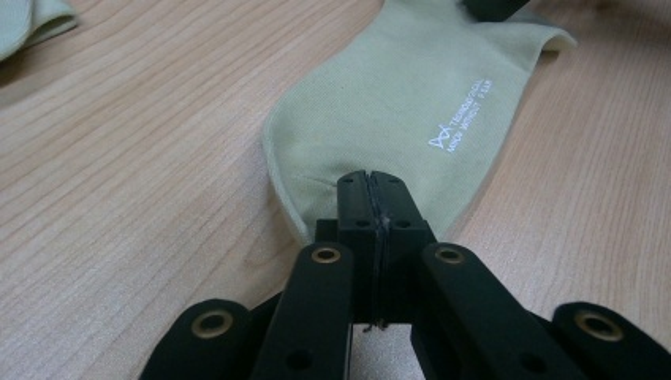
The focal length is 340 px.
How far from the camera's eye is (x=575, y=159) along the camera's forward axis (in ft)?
0.47

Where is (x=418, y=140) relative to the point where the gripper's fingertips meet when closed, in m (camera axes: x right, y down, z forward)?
(0.019, -0.024, 0.006)

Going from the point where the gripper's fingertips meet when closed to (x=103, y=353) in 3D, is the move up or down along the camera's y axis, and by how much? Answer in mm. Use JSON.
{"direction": "down", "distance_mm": 35}

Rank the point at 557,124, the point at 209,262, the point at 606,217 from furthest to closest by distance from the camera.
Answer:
1. the point at 557,124
2. the point at 606,217
3. the point at 209,262

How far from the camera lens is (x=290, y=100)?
11.9cm

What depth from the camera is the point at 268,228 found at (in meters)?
0.11

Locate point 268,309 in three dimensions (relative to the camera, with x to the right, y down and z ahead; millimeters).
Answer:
(-13, 24, 68)

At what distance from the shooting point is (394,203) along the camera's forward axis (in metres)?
0.09

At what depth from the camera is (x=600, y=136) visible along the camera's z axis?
15.2 centimetres

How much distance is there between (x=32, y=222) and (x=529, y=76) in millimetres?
196

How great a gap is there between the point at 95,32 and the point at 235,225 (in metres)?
0.11

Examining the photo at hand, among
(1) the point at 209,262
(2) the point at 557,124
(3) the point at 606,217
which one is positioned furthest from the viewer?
(2) the point at 557,124

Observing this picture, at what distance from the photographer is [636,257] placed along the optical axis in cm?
12.3

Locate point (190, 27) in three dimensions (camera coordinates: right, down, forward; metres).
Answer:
(-0.063, -0.071, 0.149)

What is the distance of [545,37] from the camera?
6.31 inches

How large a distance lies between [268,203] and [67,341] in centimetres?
6.2

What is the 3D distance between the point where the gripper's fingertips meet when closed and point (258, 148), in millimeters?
42

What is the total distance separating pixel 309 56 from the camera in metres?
0.15

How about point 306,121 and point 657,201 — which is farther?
point 657,201

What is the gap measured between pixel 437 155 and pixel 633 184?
3.66 inches

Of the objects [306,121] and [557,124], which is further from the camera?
[557,124]

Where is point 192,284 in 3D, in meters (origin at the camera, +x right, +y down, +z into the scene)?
(-0.040, 0.027, 0.097)

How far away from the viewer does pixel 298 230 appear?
0.10 m

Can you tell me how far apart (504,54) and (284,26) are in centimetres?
10.5

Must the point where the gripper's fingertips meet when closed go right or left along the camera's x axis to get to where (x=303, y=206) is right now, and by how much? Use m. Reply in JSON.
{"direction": "left", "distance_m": 0.019}

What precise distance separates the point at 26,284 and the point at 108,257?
0.02 m
